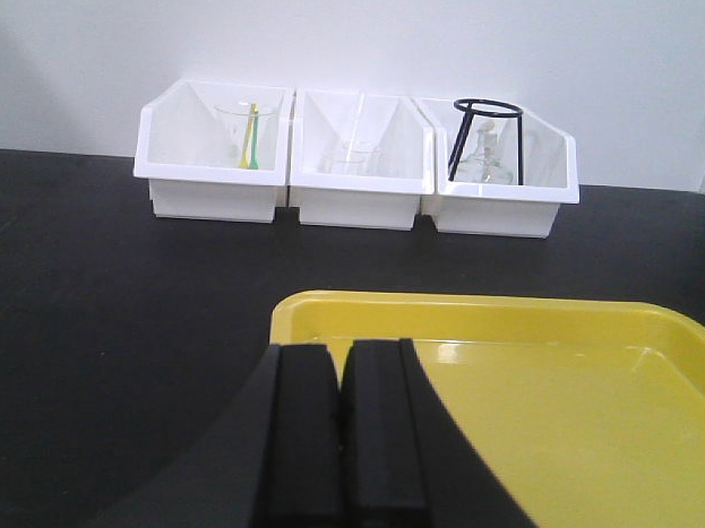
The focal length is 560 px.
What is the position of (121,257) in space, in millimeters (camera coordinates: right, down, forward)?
(-212, -6, 510)

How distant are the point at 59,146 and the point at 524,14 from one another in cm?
64.8

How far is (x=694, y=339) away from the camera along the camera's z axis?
43.1cm

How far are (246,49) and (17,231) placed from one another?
14.23 inches

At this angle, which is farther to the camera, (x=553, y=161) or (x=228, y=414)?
(x=553, y=161)

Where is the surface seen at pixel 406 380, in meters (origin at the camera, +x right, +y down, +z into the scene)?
(0.009, 0.020, 0.098)

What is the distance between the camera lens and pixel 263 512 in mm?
69

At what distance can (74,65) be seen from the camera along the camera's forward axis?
710 millimetres

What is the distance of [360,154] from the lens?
0.777 meters

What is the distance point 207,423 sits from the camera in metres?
0.338

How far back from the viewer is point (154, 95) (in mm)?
737

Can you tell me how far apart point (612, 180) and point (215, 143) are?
1.919ft

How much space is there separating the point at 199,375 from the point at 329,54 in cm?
50.8

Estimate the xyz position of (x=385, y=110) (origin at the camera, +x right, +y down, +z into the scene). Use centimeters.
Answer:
(4.5, -21.1, 76.0)

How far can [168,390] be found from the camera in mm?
360

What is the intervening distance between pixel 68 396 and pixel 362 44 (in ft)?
1.862

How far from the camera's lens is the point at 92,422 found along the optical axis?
33.0cm

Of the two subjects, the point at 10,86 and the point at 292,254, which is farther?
the point at 10,86

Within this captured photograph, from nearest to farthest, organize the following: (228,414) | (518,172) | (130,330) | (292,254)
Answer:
(228,414) < (130,330) < (292,254) < (518,172)

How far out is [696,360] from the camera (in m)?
0.425

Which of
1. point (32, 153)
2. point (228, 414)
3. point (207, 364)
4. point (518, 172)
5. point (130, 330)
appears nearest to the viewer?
point (228, 414)

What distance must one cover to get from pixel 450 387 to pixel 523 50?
1.781ft

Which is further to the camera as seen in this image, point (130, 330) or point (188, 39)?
point (188, 39)
